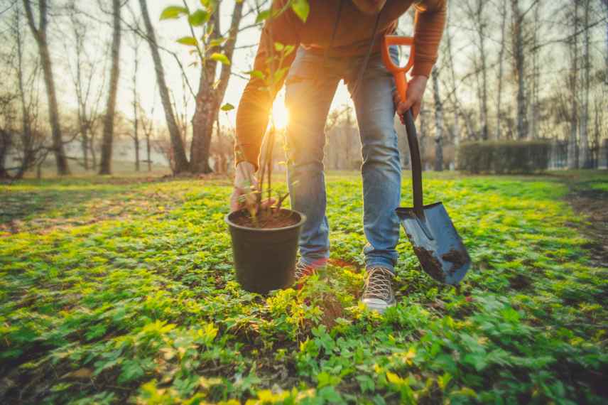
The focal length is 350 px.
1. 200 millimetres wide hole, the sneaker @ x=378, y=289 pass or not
Yes.
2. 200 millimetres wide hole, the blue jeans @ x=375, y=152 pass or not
No.
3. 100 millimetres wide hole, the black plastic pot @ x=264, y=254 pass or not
No.
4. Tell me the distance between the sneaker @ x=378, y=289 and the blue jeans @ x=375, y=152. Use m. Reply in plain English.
A string stretched from the sneaker @ x=378, y=289 to the blue jeans @ x=375, y=152 would measure 0.519 metres.
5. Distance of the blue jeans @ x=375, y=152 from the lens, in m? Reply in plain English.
The blue jeans @ x=375, y=152 is at a depth of 1.350 metres.
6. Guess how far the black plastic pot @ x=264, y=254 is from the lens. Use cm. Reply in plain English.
In camera coordinates, the black plastic pot @ x=264, y=254 has a depth of 109.9 centimetres.
